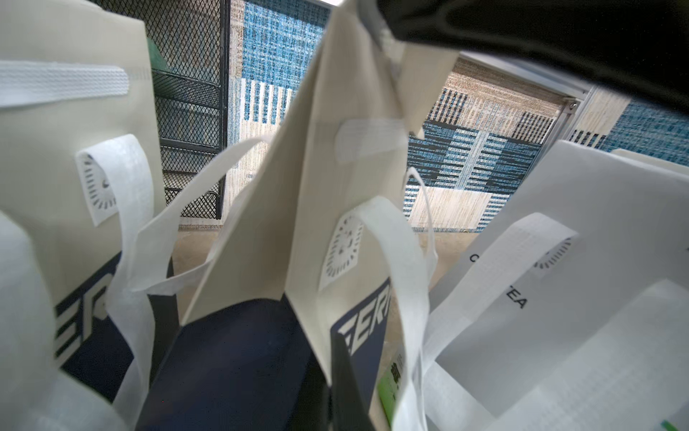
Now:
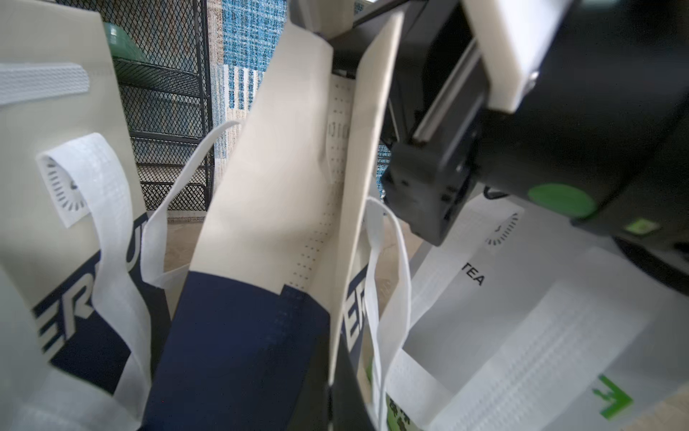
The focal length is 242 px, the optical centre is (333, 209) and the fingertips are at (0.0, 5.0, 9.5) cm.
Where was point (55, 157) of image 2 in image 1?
[93, 155]
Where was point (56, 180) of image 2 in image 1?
[91, 177]
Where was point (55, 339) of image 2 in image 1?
[71, 340]
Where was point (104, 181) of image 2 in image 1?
[134, 182]
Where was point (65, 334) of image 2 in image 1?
[82, 335]
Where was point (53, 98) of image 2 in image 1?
[96, 99]
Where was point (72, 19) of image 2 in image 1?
[119, 25]
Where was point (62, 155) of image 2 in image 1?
[100, 153]
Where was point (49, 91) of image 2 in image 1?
[94, 91]
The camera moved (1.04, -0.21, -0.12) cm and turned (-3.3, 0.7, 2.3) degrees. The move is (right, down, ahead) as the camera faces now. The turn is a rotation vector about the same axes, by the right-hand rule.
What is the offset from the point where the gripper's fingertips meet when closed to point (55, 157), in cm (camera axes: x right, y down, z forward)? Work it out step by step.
Match in image 1: (93, 155)
Lens distortion: small
Corrected for the turn = (93, 155) rotated by (3.3, -0.7, -2.3) degrees = (81, 149)
Disparity in x = 81 - 55 = 26 px
Pixels from centre = 81 - 333 = -252 px
Depth = (focal length * move right - pixels from centre * move ahead) / disparity = (242 * 1.04 - (-252) * (-0.12)) / 26 = (251.68 - 30.24) / 26 = 221.44 / 26 = 8.5 cm
Right of the camera ~ -9.9 cm
Down from the camera ~ -1.7 cm
From the fingertips = (right, down, depth) - fingertips = (-9.9, -1.7, 8.5) - (0.0, 5.0, 9.5) = (-9.9, -6.7, -1.0) cm
Between the fingers? no
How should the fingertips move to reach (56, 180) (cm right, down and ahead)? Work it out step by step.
Match in image 1: (91, 177)
Lens distortion: small
Corrected for the turn = (91, 177) rotated by (3.3, -0.7, -2.3) degrees = (82, 172)
Disparity in x = 82 - 56 = 26 px
Pixels from centre = 82 - 333 = -251 px
Depth = (focal length * move right - pixels from centre * move ahead) / disparity = (242 * 1.04 - (-251) * (-0.12)) / 26 = (251.68 - 30.12) / 26 = 221.56 / 26 = 8.5 cm
Right of the camera = (x - centre x) * depth / focal length = (56 - 333) * 8.5 / 242 = -9.7 cm
Down from the camera = (y - centre y) * depth / focal length = (180 - 209) * 8.5 / 242 = -1.0 cm
From the fingertips = (right, down, depth) - fingertips = (-9.7, -1.0, 8.5) - (0.0, 5.0, 9.5) = (-9.7, -6.0, -1.0) cm
Between the fingers? no
